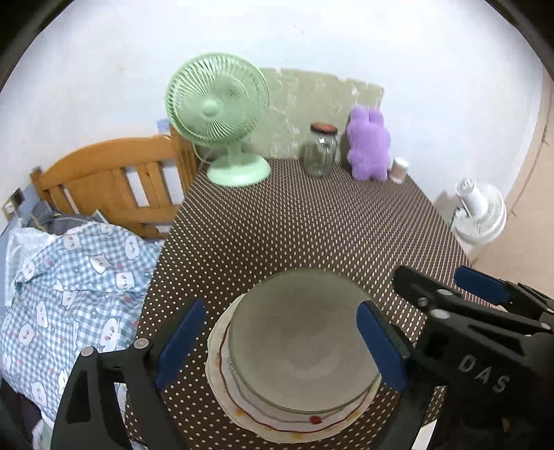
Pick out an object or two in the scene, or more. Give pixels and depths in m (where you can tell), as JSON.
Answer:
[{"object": "green fan", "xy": [221, 118], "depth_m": 0.345}, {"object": "brown dotted tablecloth", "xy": [304, 222], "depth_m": 0.428}, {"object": "purple plush toy", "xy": [369, 149], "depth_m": 0.511}, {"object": "white floor fan", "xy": [480, 215]}, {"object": "glass jar", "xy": [320, 149]}, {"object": "cream plate", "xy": [221, 377], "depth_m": 0.188}]

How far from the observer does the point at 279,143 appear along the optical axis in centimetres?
60.2

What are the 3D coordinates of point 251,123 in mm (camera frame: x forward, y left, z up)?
(374, 53, 233)

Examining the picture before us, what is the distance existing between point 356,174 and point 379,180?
0.087m

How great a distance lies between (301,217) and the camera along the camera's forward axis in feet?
1.440

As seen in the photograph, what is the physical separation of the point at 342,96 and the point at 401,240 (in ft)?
1.412

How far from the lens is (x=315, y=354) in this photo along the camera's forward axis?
148 millimetres

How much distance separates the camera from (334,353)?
0.147 metres

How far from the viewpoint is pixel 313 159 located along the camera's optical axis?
1.691 feet

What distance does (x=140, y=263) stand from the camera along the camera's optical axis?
62.7 cm

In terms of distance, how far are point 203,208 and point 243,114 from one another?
218 millimetres

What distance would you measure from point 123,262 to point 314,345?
2.431 ft

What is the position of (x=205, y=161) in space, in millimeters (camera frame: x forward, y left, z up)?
(574, 218, 235)

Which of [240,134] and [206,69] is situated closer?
[206,69]

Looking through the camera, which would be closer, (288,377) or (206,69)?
(288,377)

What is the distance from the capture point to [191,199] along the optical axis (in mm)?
462

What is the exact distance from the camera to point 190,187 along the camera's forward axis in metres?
0.499

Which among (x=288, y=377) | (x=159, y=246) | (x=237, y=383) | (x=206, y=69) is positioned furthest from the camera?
(x=159, y=246)
